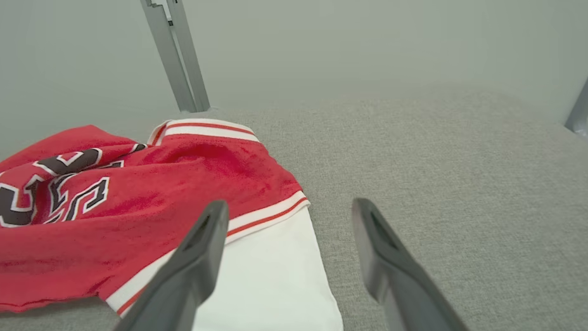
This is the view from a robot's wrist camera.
Looking through the camera, the jersey at (82, 223) is about two hundred one millimetres away.
The estimated distance from pixel (317, 317) to pixel (269, 12) is six hundred sixteen millimetres.
The estimated distance from pixel (287, 139) to the jersey at (82, 223) is two hundred twenty-one millimetres.
Of pixel (142, 189) and pixel (287, 139), the more distant from the viewpoint is pixel (287, 139).
distance from pixel (142, 189) to pixel (319, 249) is roughly one hundred thirty-six millimetres
Pixel (42, 224) sits two hundred one millimetres from the camera.
